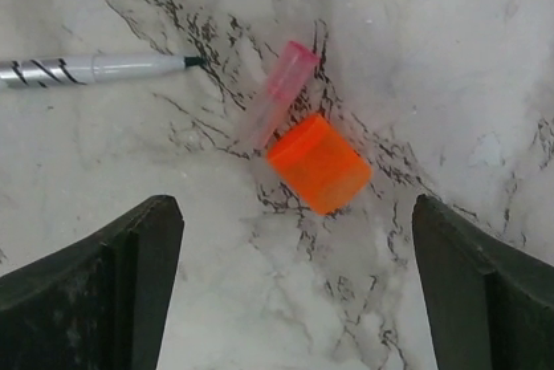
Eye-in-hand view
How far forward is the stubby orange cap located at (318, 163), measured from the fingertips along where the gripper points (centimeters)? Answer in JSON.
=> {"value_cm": 3.3}
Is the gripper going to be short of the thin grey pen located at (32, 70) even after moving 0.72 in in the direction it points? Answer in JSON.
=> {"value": true}
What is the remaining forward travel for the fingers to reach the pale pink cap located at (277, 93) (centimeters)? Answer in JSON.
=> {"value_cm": 5.4}
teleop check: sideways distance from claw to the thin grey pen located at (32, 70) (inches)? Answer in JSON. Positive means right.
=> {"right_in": -3.4}
